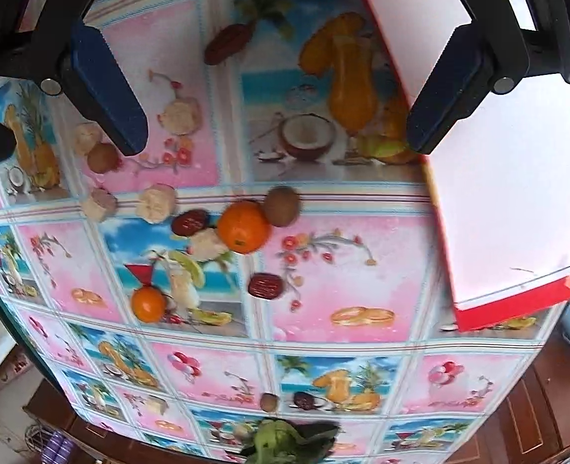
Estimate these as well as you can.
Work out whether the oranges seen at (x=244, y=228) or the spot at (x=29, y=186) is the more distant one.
the spot at (x=29, y=186)
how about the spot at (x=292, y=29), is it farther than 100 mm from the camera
yes
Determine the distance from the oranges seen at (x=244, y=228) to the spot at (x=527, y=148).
around 191 mm
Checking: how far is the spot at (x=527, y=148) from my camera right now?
around 145 mm
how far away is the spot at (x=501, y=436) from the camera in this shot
around 858 mm
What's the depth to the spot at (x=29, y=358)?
around 424 mm
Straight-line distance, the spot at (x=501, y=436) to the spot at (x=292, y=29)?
around 1543 mm
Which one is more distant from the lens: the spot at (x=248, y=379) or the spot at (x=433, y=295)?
the spot at (x=248, y=379)
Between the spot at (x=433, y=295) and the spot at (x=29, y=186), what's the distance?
around 385 mm
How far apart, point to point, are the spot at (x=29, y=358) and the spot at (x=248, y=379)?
around 501 mm
